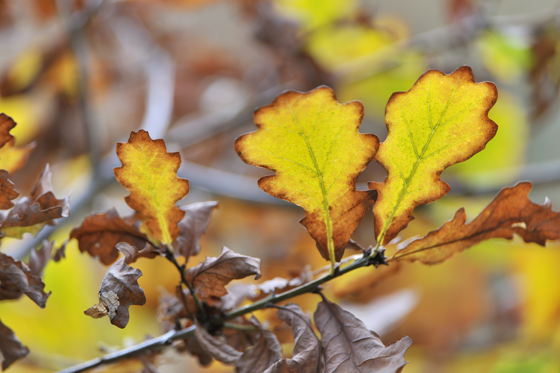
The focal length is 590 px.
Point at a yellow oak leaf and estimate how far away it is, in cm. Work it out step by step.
Pixel: (313, 161)
Edges: (285, 93), (344, 250)
Size in pixels = sqrt((344 - 285)^2 + (250 - 93)^2) = 168 px
True size ≈ 6.9 cm
Distance = focal length * true size / size in pixels = 590 * 6.9 / 168 = 24.2 cm
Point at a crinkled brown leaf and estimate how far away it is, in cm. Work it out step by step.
Pixel: (107, 235)
Edges: (70, 236), (144, 234)
Size in pixels = sqrt((144 - 70)^2 + (236 - 234)^2) = 74 px
True size ≈ 3.5 cm
Distance = focal length * true size / size in pixels = 590 * 3.5 / 74 = 27.9 cm
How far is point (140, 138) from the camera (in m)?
0.24
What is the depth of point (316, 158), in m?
0.24
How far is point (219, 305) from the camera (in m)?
0.28
